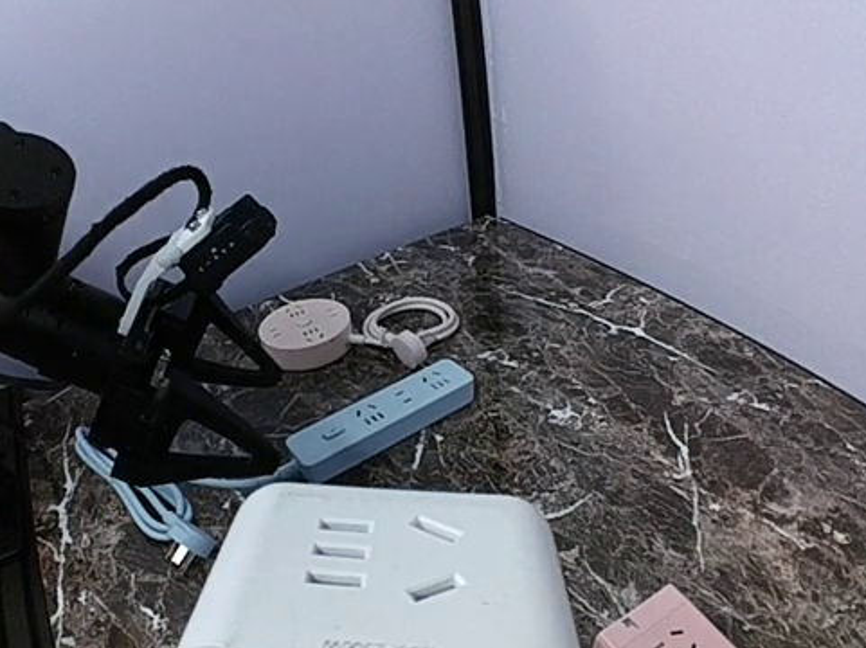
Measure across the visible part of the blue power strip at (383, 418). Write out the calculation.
True span ≈ 4.8 cm
Edges: (371, 394), (395, 443)
Apparent span = √((395 − 371)² + (443 − 394)²) = 55 px
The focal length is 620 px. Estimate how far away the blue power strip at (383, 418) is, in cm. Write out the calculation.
Distance = focal length × true span ÷ apparent span = 620 × 4.8 ÷ 55 = 54.1 cm
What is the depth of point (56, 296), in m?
0.30
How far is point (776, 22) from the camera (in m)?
0.42
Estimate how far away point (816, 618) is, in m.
0.32
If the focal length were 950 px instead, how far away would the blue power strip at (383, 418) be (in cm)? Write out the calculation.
Distance = focal length × true span ÷ apparent span = 950 × 4.8 ÷ 55 = 82.9 cm
